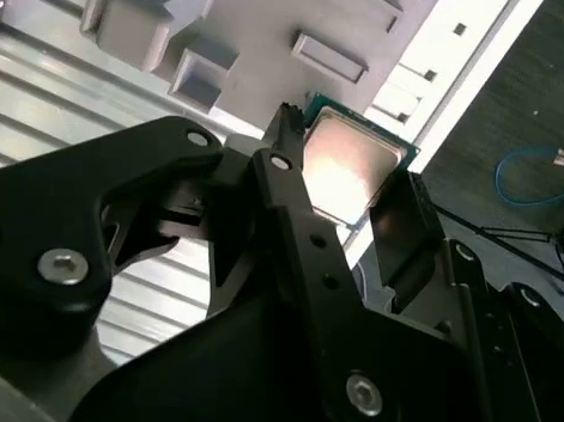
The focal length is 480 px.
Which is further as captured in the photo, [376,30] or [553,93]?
[553,93]

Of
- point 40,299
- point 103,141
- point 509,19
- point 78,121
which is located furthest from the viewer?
point 78,121

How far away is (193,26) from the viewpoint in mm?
352

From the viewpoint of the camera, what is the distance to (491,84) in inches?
46.40

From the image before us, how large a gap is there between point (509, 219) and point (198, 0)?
133.6 cm

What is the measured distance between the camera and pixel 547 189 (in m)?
1.329

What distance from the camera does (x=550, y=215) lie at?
1376 millimetres

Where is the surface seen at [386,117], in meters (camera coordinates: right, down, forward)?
(0.086, -0.077, 0.382)

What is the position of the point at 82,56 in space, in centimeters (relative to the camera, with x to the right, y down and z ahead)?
(-15.9, -12.3, 38.0)

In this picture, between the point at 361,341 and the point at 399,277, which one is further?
the point at 399,277

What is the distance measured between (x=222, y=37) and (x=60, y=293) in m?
0.323

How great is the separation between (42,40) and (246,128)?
172mm

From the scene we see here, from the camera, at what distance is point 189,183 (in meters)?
0.105

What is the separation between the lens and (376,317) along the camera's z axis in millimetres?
86

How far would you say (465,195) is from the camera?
1.371m

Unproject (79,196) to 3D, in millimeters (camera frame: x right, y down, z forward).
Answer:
(-33, -2, 79)

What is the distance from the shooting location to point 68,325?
0.210 ft

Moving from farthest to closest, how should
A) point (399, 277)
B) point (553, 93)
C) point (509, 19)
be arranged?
point (553, 93)
point (509, 19)
point (399, 277)

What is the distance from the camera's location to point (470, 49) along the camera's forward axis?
344 mm

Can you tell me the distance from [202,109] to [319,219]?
27.1 cm

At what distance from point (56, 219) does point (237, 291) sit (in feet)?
0.127

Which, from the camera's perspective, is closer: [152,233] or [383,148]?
[152,233]

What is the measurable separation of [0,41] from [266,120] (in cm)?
21.8
